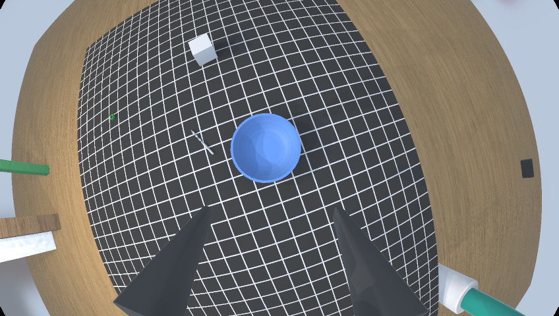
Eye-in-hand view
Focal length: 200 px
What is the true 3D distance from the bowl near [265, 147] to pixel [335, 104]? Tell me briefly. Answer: The vector from the bowl near [265, 147] to pixel [335, 104] has a length of 4.7 in.
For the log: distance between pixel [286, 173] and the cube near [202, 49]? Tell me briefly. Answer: From pixel [286, 173] to the cube near [202, 49] it is 8.5 in.
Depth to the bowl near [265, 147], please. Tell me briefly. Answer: Along the camera's viewing axis, the bowl near [265, 147] is 10.2 in out.
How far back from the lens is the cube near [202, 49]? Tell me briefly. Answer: Relative to the camera, the cube near [202, 49] sits at a depth of 9.6 in.
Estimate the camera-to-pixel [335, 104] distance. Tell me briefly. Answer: In this image, the depth of pixel [335, 104] is roughly 10.7 in.
